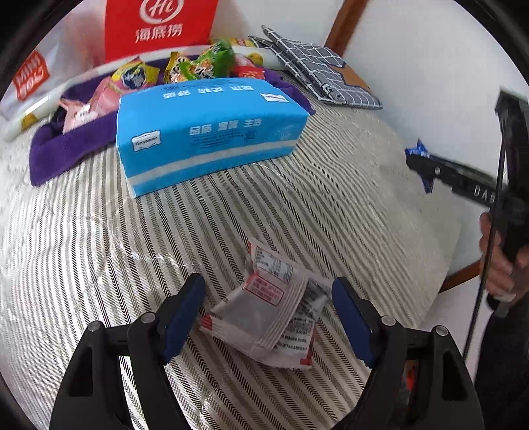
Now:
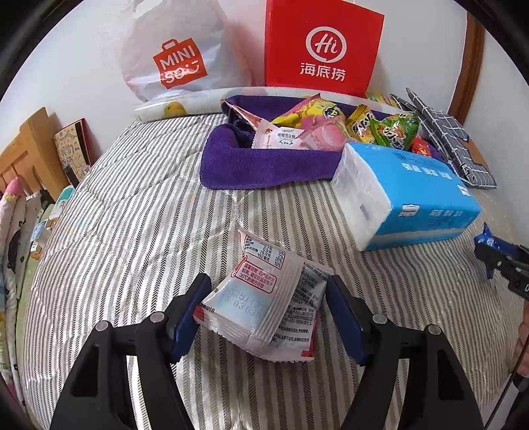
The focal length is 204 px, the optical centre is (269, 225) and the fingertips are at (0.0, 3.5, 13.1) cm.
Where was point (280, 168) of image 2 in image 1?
[74, 147]
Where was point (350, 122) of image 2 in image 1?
[167, 73]
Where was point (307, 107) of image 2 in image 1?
[112, 77]
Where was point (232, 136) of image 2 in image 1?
[48, 132]
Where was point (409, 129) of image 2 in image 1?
[214, 58]
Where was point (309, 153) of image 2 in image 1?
[93, 123]
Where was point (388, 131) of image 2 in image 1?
[198, 68]
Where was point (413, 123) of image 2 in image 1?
[218, 50]
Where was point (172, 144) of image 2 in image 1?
[23, 154]
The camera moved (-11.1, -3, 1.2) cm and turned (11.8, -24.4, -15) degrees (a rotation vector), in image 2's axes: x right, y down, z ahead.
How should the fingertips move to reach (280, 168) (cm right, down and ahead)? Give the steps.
In image 1: (74, 147)
Lens distortion: too large to triangulate
Estimated depth ≈ 18.3 cm
Right of the camera ≈ 1.0 cm
Down from the camera ≈ -5.3 cm
Offset = (right, down, depth) − fingertips = (1.0, -5.3, 18.3) − (0.0, 3.5, 13.1) = (1.0, -8.8, 5.2) cm
Between the fingers? no
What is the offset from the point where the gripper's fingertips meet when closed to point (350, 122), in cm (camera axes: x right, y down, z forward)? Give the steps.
In image 1: (167, 73)
Lens distortion: too large to triangulate
Estimated depth ≈ 26.3 cm
Right of the camera ≈ 12.4 cm
Down from the camera ≈ -15.6 cm
Offset = (right, down, depth) − fingertips = (12.4, -15.6, 26.3) − (0.0, 3.5, 13.1) = (12.4, -19.1, 13.2) cm
Between the fingers? no
